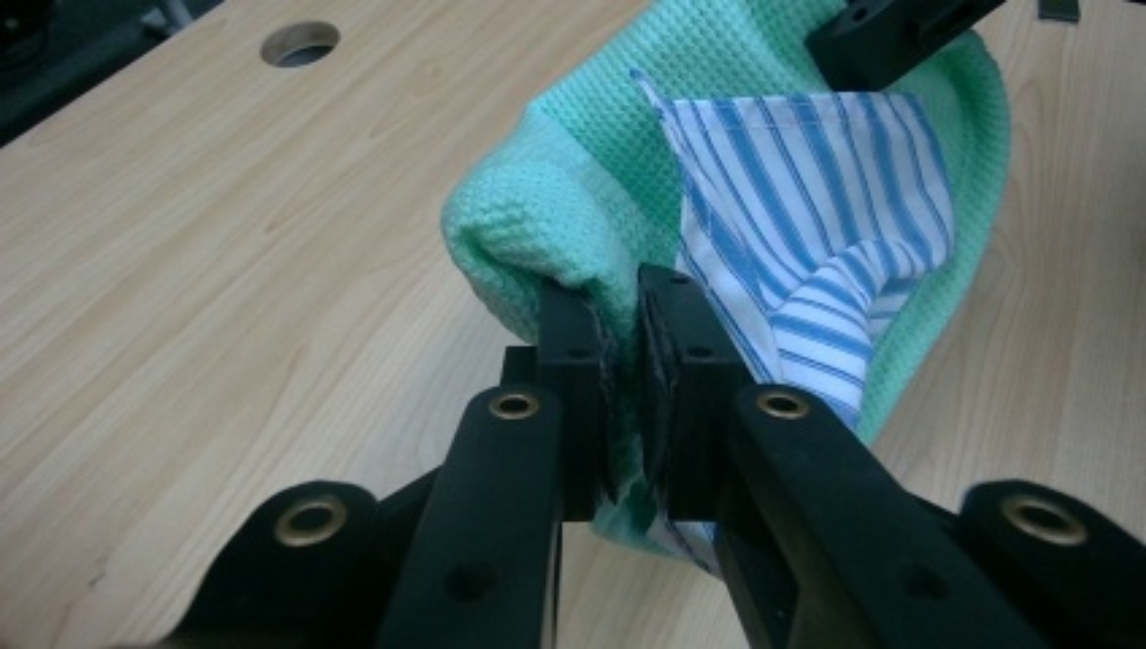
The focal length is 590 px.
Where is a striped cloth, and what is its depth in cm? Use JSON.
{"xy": [817, 223], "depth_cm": 13.4}
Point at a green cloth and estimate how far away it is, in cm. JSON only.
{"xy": [563, 209], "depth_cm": 10.1}
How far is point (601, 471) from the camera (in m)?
0.091
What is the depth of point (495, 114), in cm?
32.1
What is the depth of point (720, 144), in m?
0.126
